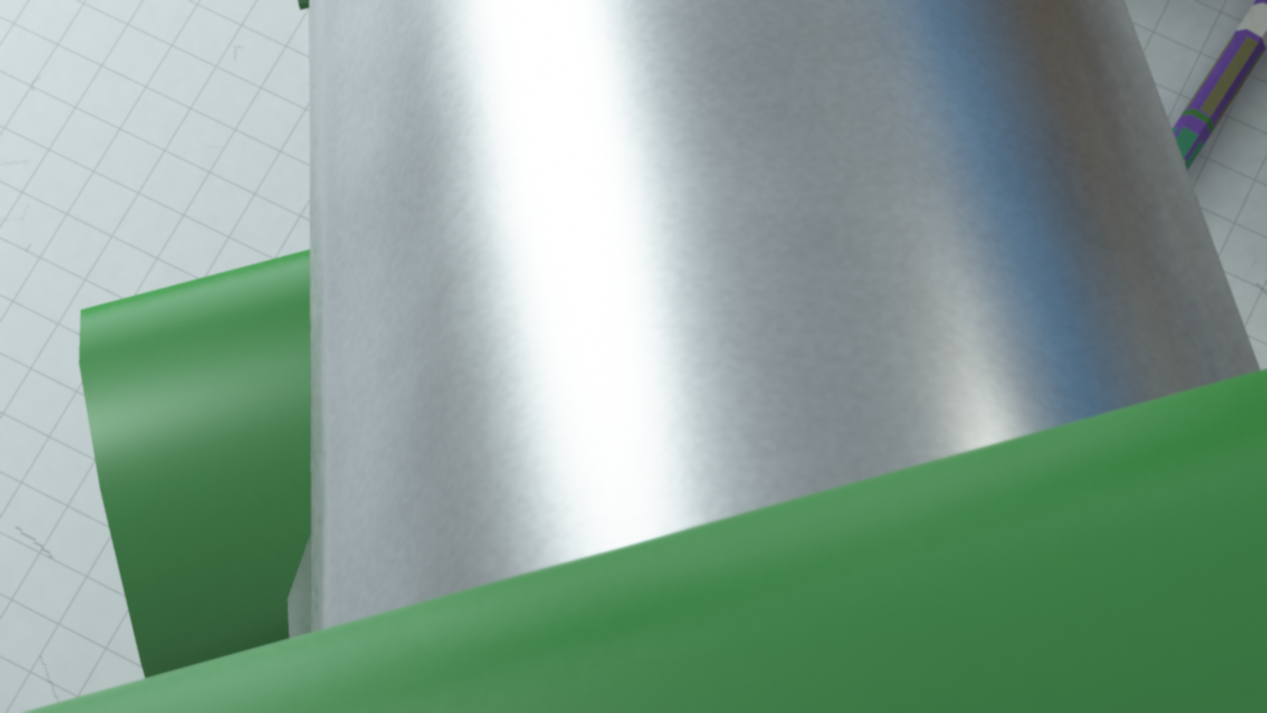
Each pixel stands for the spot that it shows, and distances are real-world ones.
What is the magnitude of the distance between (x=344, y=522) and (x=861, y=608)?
2.47 inches

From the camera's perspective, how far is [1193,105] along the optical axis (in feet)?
2.096

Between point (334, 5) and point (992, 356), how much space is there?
0.094 m

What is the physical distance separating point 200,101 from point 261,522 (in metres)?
0.296

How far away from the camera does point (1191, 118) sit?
636mm

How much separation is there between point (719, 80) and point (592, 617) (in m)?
0.062

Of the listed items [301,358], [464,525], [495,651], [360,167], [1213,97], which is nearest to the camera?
[495,651]

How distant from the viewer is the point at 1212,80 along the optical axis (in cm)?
63.9

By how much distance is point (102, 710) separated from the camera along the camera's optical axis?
17.6cm

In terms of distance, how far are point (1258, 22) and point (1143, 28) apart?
0.026 metres

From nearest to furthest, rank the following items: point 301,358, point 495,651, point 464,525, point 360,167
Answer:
point 495,651, point 464,525, point 360,167, point 301,358

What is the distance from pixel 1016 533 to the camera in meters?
0.171

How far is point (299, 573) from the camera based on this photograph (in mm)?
360

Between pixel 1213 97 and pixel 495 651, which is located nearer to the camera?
pixel 495 651

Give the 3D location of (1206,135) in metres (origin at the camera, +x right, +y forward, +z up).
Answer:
(0.129, 0.638, 0.050)

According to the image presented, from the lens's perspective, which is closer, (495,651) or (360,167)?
(495,651)

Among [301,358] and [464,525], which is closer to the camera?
[464,525]

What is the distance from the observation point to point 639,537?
0.620 feet

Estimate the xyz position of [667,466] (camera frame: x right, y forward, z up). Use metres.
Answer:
(0.002, 0.192, -0.007)

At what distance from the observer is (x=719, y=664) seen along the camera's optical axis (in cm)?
16.4

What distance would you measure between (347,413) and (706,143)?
37 millimetres

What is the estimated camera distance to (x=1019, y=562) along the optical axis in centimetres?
16.7

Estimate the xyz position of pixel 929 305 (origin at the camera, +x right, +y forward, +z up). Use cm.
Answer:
(2.1, 20.1, 0.4)
